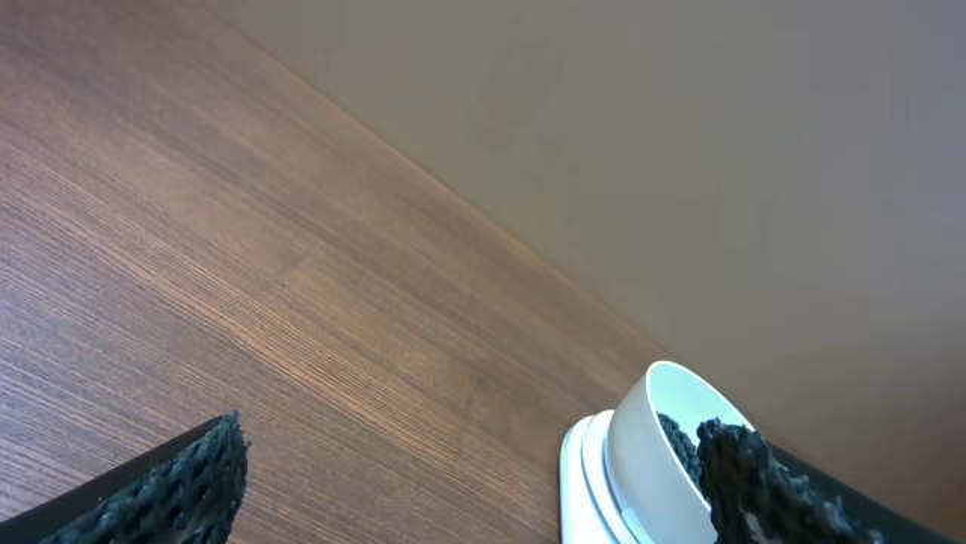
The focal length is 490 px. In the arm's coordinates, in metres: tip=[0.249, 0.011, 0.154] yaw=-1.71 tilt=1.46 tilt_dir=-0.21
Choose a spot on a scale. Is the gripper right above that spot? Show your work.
Scale: pixel (581, 491)
Going straight down, the gripper lands: below the picture
Error right in the picture ≈ 0.186 m
Error up in the picture ≈ 0.133 m
Picture right, in the arm's axes = (cos(yaw), sin(yaw)) = (cos(-1.71), sin(-1.71)) = (-0.139, -0.990)
Picture up, in the arm's axes = (-sin(yaw), cos(yaw)) = (0.990, -0.139)
Move = error right × picture right + error up × picture up = 0.186 × (-0.139, -0.990) + 0.133 × (0.990, -0.139) = (0.106, -0.203) m
New position = tip + move = (0.249, 0.011) + (0.106, -0.203) = (0.355, -0.192) m
Length of the move = √(0.106² + (-0.203)²) = 0.229 m
Lined up (within 0.02 m)? 0.229 ≥ 0.02, so no
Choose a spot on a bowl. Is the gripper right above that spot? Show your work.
Bowl: pixel (657, 463)
Going straight down, the gripper lands: below the picture
Error right in the picture ≈ 0.185 m
Error up in the picture ≈ 0.119 m
Picture right, in the arm's axes = (cos(yaw), sin(yaw)) = (cos(-1.71), sin(-1.71)) = (-0.139, -0.990)
Picture up, in the arm's axes = (-sin(yaw), cos(yaw)) = (0.990, -0.139)
Move = error right × picture right + error up × picture up = 0.185 × (-0.139, -0.990) + 0.119 × (0.990, -0.139) = (0.092, -0.200) m
New position = tip + move = (0.249, 0.011) + (0.092, -0.200) = (0.341, -0.189) m
Length of the move = √(0.092² + (-0.200)²) = 0.220 m
Lined up (within 0.02 m)? 0.220 ≥ 0.02, so no
